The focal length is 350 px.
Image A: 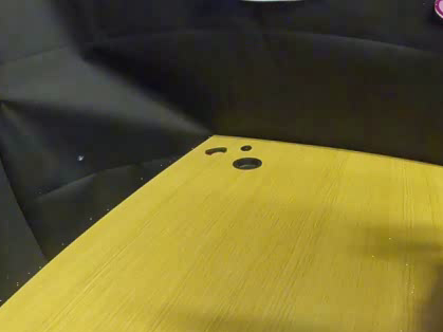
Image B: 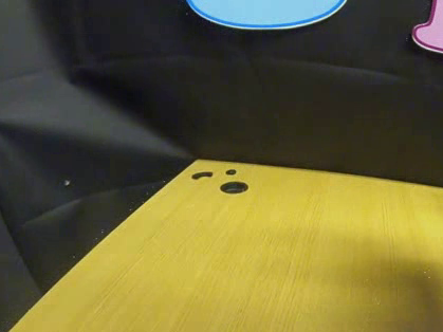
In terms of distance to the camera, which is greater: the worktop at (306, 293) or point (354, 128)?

Point (354, 128)

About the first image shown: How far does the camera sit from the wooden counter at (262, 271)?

Approx. 14.6 inches

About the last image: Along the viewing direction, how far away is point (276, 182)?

Approx. 27.5 inches

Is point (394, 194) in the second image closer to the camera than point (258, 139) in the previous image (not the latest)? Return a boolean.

True

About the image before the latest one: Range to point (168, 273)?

Approx. 15.0 inches

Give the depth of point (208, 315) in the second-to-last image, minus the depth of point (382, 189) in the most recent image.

-13.5 inches

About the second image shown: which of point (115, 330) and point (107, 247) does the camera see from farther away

Point (107, 247)

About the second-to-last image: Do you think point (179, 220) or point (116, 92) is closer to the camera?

Point (179, 220)

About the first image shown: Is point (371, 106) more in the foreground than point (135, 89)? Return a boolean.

True

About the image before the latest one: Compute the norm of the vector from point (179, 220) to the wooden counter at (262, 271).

Approx. 6.7 inches

